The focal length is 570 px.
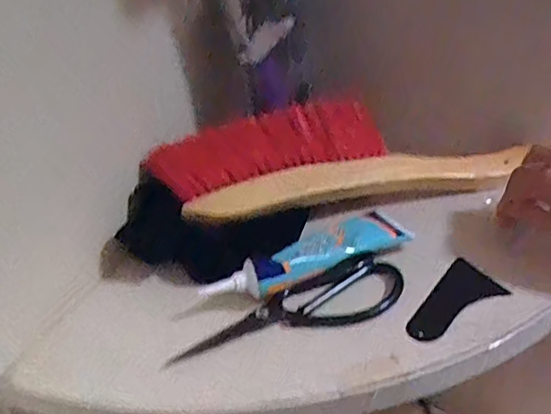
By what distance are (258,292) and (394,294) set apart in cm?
10.8

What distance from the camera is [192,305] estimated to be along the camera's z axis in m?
0.46

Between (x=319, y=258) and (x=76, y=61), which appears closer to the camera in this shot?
(x=319, y=258)

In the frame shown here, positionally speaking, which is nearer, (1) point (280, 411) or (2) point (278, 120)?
(1) point (280, 411)

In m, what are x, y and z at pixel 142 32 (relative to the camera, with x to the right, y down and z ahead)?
(-0.125, -0.163, 0.535)

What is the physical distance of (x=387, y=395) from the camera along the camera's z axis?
0.38 m

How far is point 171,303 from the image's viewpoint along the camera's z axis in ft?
1.54

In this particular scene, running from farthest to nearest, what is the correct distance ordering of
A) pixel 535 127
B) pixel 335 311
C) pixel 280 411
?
pixel 535 127 → pixel 335 311 → pixel 280 411

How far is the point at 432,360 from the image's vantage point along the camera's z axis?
391 millimetres

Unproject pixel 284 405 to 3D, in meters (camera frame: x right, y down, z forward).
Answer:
(0.006, 0.130, 0.373)

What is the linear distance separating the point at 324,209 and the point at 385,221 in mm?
63

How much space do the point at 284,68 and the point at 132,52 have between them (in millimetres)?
144

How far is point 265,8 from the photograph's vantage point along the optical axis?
1.728ft

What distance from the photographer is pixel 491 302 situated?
428 mm

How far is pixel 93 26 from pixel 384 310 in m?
0.36

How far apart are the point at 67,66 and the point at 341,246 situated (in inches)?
11.59

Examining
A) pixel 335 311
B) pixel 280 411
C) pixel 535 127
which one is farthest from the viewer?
pixel 535 127

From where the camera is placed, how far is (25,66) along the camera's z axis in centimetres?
50.1

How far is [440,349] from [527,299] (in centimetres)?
8.4

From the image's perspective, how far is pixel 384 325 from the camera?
1.390ft

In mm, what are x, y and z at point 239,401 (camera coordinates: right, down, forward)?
(-24, 127, 375)

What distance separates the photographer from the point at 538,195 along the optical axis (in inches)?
17.59

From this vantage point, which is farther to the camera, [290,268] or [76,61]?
[76,61]
